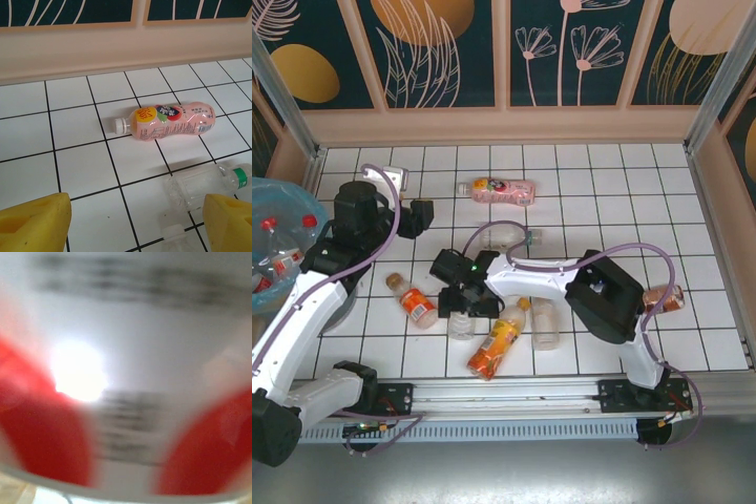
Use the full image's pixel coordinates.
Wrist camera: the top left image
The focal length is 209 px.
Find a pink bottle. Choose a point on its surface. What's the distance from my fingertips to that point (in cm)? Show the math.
Where the fingertips would meet: at (136, 203), depth: about 9.4 cm
Pink bottle: at (171, 121), depth: about 39.6 cm
Forward = object depth - fingertip depth = 39.6 - 9.4 = 30.2 cm
Right of the fingertips: about 7.0 cm
Down from the fingertips: about -4.6 cm
Distance = sqrt(forward^2 + right^2 + down^2) = sqrt(30.2^2 + 7.0^2 + (-4.6)^2) = 31.3 cm
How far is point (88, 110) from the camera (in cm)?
45.9
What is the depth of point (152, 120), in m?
0.383
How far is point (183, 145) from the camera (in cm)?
43.6
